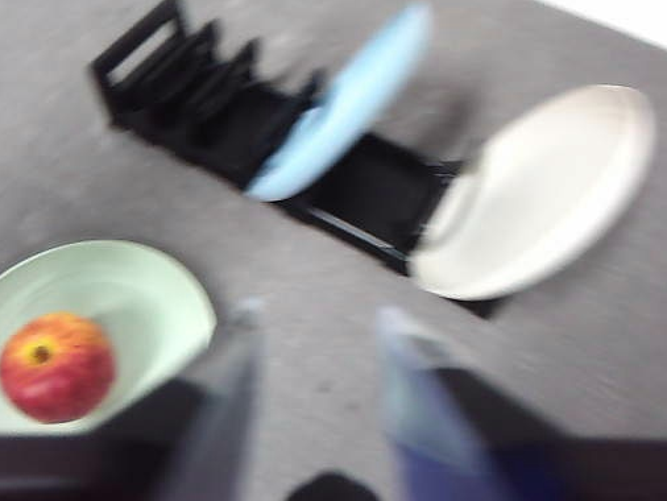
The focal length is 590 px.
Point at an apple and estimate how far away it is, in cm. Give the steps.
Location: (56, 363)
Endpoints: (20, 328), (97, 405)
Size in pixels = sqrt((97 - 20)^2 + (405 - 328)^2) = 109 px
True size: about 7.2 cm
Distance = focal length * true size / size in pixels = 590 * 7.2 / 109 = 39.0 cm
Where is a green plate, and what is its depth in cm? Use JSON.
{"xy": [152, 307], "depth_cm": 47.5}
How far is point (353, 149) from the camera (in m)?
0.563
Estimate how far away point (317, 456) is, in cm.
42.9
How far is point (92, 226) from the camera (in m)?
0.521
